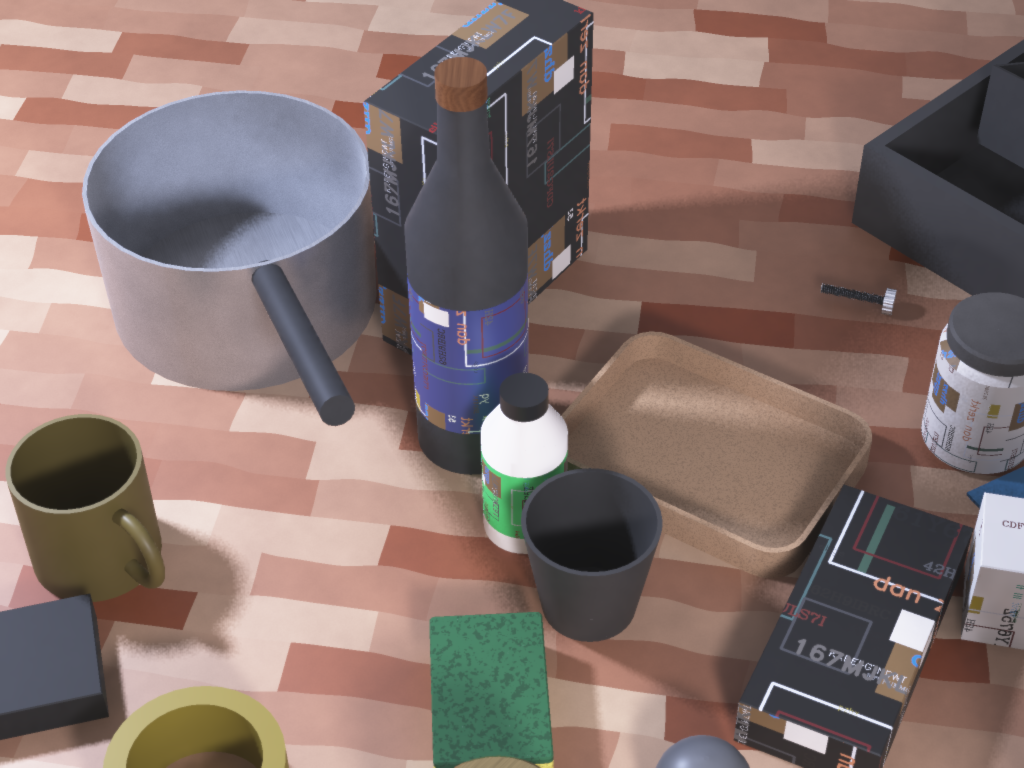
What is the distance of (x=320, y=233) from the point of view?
140.6 centimetres

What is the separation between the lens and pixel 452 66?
105.2 centimetres

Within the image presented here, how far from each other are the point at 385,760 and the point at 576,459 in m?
0.263

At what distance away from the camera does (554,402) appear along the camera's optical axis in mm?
1282

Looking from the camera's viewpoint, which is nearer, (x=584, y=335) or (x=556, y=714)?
(x=556, y=714)

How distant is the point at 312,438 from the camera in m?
1.260

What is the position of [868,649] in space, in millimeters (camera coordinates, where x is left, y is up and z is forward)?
(-210, -156, 1081)

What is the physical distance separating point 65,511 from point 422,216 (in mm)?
278

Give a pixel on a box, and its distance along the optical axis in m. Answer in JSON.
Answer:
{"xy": [853, 635], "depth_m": 1.088}

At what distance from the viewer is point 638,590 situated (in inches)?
43.79

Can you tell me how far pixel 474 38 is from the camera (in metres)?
1.223

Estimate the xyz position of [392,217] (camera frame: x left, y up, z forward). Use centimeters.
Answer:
(8.0, 11.2, 123.1)

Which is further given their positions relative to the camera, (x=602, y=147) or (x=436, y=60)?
(x=602, y=147)

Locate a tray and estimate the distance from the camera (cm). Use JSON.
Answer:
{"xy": [719, 449], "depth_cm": 124.5}

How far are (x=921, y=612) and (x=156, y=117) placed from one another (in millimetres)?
648

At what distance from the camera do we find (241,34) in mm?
1601

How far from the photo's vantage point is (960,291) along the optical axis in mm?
1360

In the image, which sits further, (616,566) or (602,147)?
(602,147)

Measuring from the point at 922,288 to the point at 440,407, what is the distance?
39.8cm
